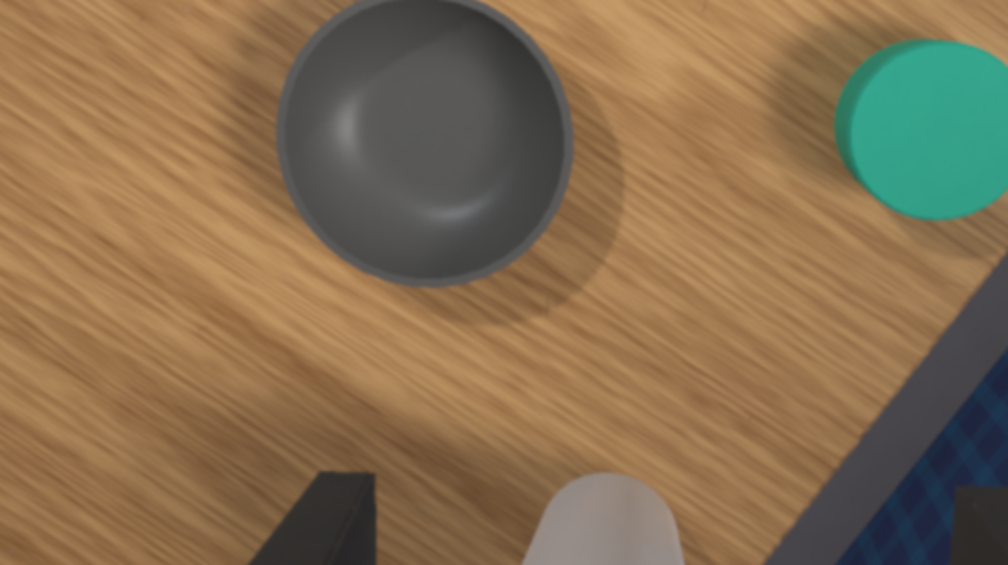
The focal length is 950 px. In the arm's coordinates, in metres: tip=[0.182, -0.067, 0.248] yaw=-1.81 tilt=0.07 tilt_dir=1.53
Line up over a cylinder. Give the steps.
Cylinder: pixel (933, 129)
Where the gripper would land: (661, 209)
Offset right in the image ≈ 0.081 m
Offset up in the image ≈ 0.033 m
Image right, in the arm's axes = (cos(yaw), sin(yaw)) = (cos(-1.81), sin(-1.81)) = (-0.237, -0.972)
Image up, in the arm's axes = (-sin(yaw), cos(yaw)) = (0.972, -0.237)
Move = offset right × image right + offset up × image up = 0.081 × (-0.237, -0.972) + 0.033 × (0.972, -0.237) = (0.013, -0.087) m
Target = tip + move = (0.182, -0.067) + (0.013, -0.087) = (0.195, -0.154) m
Distance to move = √(0.013² + (-0.087)²) = 0.088 m
Lined up before the move (within 0.02 m)? 0.088 ≥ 0.02, so no
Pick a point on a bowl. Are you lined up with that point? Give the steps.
Bowl: pixel (424, 138)
Where the gripper would land: (661, 209)
Offset right in the image ≈ -0.082 m
Offset up in the image ≈ 0.022 m
Image right, in the arm's axes = (cos(yaw), sin(yaw)) = (cos(-1.81), sin(-1.81)) = (-0.237, -0.972)
Image up, in the arm's axes = (-sin(yaw), cos(yaw)) = (0.972, -0.237)
Move = offset right × image right + offset up × image up = -0.082 × (-0.237, -0.972) + 0.022 × (0.972, -0.237) = (0.041, 0.074) m
Target = tip + move = (0.182, -0.067) + (0.041, 0.074) = (0.223, 0.007) m
Distance to move = √(0.041² + 0.074²) = 0.085 m
Lined up (within 0.02 m)? 0.085 ≥ 0.02, so no
